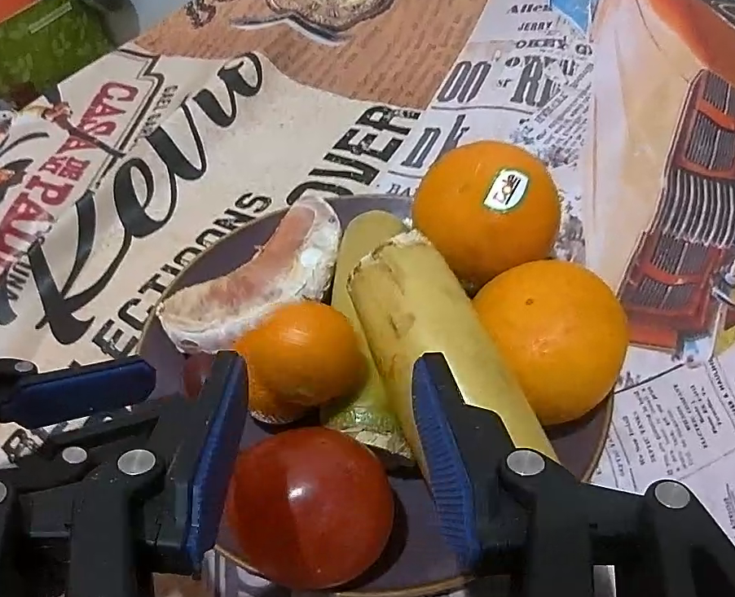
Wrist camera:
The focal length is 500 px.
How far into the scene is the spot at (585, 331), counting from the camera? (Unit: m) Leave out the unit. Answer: 0.162
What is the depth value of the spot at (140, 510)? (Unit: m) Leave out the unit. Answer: 0.070
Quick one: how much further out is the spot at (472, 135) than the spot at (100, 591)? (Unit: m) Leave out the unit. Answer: 0.259
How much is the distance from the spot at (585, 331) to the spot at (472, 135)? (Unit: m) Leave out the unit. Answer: 0.188
